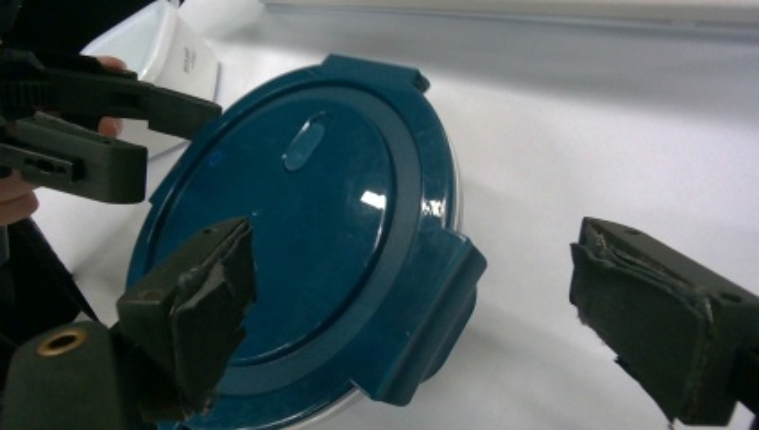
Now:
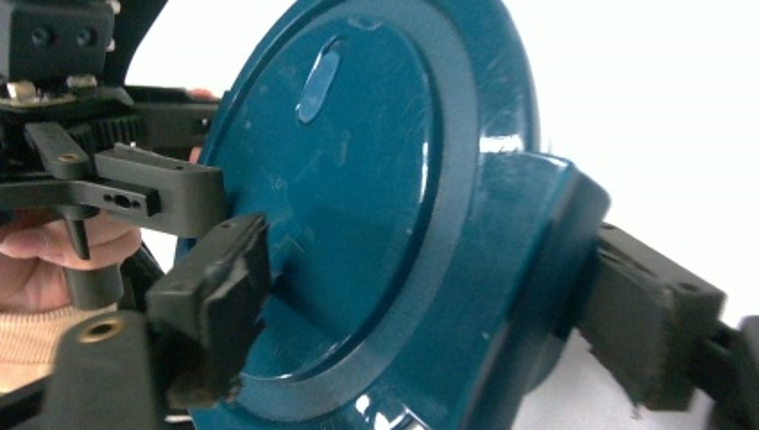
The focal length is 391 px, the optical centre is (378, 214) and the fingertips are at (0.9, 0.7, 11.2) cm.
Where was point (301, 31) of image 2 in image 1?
[289, 97]
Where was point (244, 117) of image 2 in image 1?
[227, 149]
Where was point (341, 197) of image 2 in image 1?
[315, 234]
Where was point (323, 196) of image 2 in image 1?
[300, 230]
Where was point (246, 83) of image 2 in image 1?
[232, 121]
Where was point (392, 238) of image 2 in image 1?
[352, 267]
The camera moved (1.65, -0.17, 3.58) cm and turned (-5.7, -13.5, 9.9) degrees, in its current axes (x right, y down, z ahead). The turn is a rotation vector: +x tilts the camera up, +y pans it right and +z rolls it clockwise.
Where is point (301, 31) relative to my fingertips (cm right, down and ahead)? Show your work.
In image 1: (289, 97)
Lens distortion: small
Corrected for the turn = (289, 97) rotated by (5.7, 13.5, -9.9) degrees = (359, 67)
Shift in x = 359 - 301 = 58 px
Pixels from centre = 359 - 378 = -19 px
Depth = (focal length * move right - pixels from centre * move ahead) / shift = (391 * 1.65 - (-19) * 3.58) / 58 = (645.15 - (-68.02)) / 58 = 713.17 / 58 = 12.3 cm
Right of the camera = (x - centre x) * depth / focal length = (301 - 378) * 12.3 / 391 = -2.4 cm
Down from the camera = (y - centre y) * depth / focal length = (31 - 214) * 12.3 / 391 = -5.8 cm
Offset = (right, down, depth) - fingertips = (-2.4, -5.8, 12.3) - (0.9, 0.7, 11.2) = (-3.3, -6.5, 1.1) cm
Between the fingers? no
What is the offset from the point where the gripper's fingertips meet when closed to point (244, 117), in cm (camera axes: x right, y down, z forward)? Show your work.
In image 1: (227, 149)
Lens distortion: small
Corrected for the turn = (227, 149) rotated by (5.7, 13.5, -9.9) degrees = (312, 132)
Shift in x = 312 - 244 = 68 px
Pixels from centre = 312 - 378 = -66 px
Depth = (focal length * move right - pixels from centre * move ahead) / shift = (391 * 1.65 - (-66) * 3.58) / 68 = (645.15 - (-236.28)) / 68 = 881.43 / 68 = 13.0 cm
Right of the camera = (x - centre x) * depth / focal length = (244 - 378) * 13.0 / 391 = -4.5 cm
Down from the camera = (y - centre y) * depth / focal length = (117 - 214) * 13.0 / 391 = -3.2 cm
Offset = (right, down, depth) - fingertips = (-4.5, -3.2, 13.0) - (0.9, 0.7, 11.2) = (-5.4, -3.9, 1.8) cm
Between the fingers? no
